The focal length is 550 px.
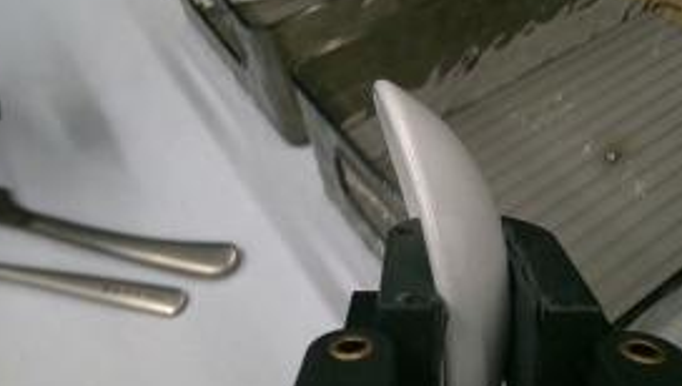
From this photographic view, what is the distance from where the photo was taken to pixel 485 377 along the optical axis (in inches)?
3.09

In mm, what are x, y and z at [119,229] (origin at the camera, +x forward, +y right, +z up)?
(281, -107, -18)

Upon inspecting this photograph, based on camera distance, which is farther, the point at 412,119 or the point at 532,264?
the point at 412,119

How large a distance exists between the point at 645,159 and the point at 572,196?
0.046 metres

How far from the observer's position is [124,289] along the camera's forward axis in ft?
0.838

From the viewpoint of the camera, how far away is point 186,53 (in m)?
0.360

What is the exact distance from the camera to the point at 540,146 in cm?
27.2

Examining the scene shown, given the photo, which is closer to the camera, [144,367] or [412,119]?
[412,119]

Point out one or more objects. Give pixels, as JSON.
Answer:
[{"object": "white spoon", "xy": [445, 184]}]

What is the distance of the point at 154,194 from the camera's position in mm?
292

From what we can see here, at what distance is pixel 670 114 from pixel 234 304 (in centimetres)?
24.1

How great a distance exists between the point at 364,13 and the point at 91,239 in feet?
0.548

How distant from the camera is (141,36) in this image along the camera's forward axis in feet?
1.243

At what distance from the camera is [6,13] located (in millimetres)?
415

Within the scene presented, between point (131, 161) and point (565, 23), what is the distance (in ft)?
0.819

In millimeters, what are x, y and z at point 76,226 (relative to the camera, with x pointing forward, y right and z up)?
(280, -126, -17)

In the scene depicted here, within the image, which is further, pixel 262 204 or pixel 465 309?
pixel 262 204

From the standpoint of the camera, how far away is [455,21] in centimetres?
25.7
